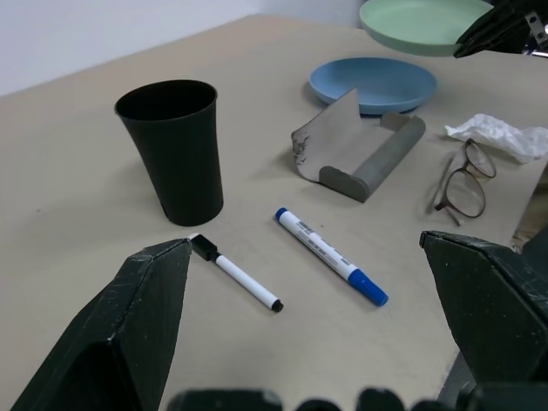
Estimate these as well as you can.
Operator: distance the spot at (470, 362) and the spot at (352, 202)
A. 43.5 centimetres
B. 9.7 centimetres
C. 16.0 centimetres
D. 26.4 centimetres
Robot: D
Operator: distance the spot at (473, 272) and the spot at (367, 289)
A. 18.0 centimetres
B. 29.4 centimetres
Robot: A
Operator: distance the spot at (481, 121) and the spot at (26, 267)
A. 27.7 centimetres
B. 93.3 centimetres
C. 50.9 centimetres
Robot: C
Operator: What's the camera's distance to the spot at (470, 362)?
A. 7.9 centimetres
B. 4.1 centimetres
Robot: A
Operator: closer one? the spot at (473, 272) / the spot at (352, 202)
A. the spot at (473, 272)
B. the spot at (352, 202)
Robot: A
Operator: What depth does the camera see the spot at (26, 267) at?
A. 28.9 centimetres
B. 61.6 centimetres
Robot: A
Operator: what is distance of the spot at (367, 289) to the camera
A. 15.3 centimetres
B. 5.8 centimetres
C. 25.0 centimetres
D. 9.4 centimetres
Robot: C
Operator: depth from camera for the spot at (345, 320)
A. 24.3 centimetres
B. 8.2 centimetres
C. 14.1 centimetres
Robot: A
